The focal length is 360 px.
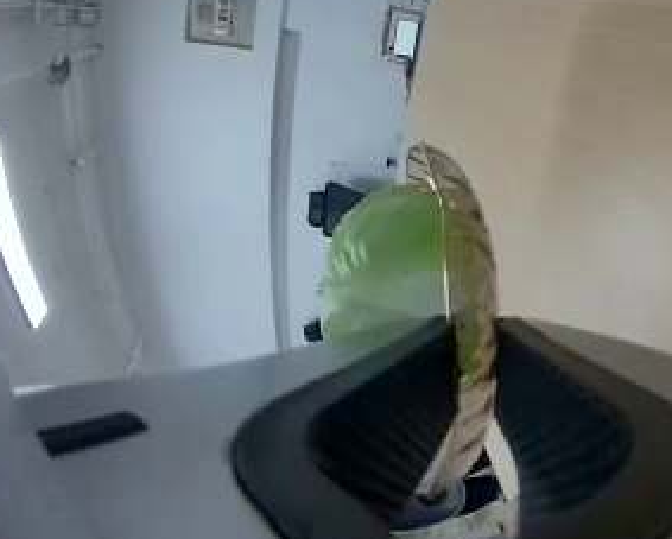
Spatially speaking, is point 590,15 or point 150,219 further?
point 150,219

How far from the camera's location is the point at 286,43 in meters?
2.569

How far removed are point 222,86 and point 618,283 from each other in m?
3.173

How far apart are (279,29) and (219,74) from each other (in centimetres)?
61.1

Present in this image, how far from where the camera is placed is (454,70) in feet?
1.859

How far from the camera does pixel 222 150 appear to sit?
3.132 meters

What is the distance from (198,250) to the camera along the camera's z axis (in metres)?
3.800

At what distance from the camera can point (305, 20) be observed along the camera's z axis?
2.432 meters

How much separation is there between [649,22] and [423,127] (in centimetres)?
64.9

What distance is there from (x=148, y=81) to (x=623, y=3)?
3.429 m

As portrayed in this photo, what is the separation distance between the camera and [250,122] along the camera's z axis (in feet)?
9.712

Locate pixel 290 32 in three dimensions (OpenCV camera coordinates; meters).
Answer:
(-0.472, -1.783, 2.502)

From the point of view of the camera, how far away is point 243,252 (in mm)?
3817

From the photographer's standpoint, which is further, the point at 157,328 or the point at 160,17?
the point at 157,328

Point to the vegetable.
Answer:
(376, 255)

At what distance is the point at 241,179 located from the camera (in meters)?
3.297

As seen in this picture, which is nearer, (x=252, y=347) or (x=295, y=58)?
(x=295, y=58)

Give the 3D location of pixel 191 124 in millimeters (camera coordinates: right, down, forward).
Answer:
(-1286, -1132, 2996)
